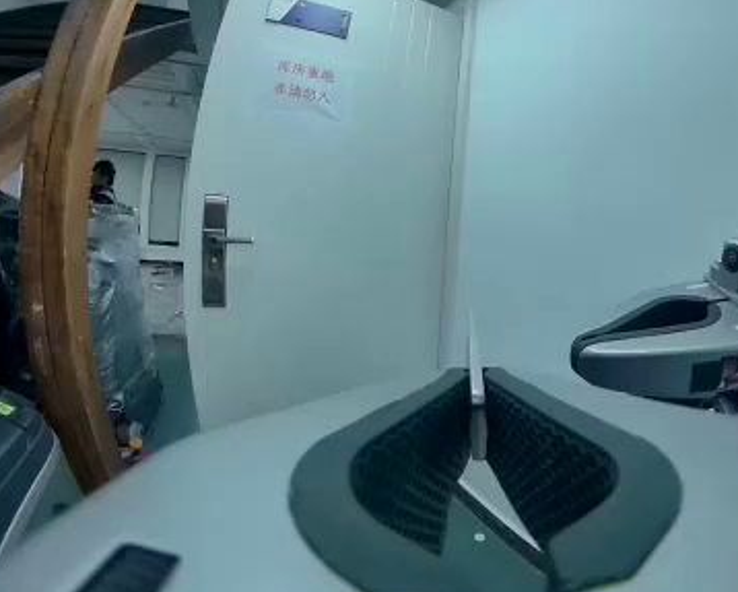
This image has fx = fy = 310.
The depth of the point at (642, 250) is 53.1 cm.
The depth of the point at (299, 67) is 91.0 cm.
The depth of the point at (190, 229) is 97.0 cm.
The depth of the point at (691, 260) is 42.9 cm.
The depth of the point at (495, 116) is 88.6 cm.
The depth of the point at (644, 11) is 35.2 cm.
